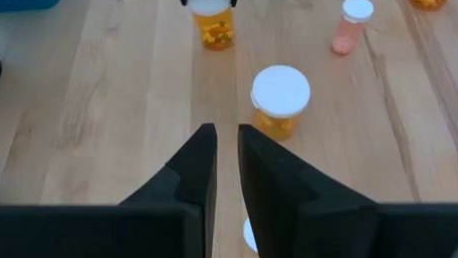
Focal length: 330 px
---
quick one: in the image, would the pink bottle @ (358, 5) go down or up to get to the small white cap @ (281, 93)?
down
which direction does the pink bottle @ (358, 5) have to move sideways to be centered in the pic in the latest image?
left
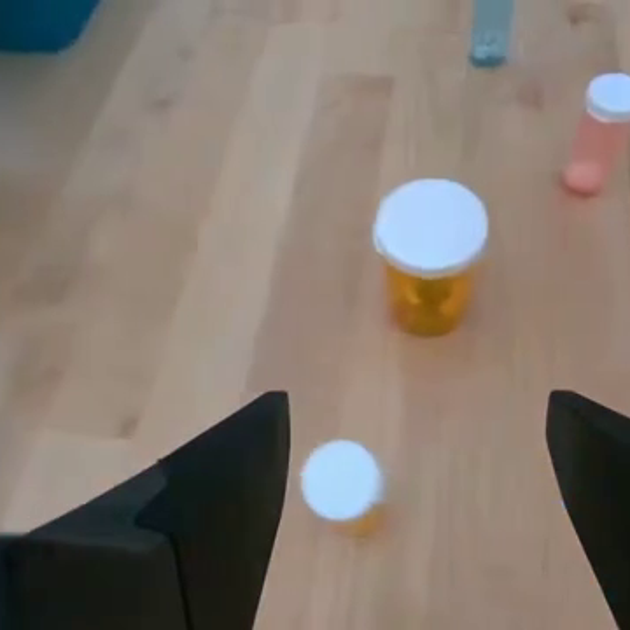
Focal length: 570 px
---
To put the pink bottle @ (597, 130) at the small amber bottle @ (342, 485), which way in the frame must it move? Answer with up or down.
down
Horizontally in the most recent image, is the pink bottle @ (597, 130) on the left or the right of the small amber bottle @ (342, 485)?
right
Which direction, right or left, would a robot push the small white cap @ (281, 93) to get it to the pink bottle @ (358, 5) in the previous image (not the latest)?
right
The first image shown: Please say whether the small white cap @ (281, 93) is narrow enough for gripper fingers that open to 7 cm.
yes
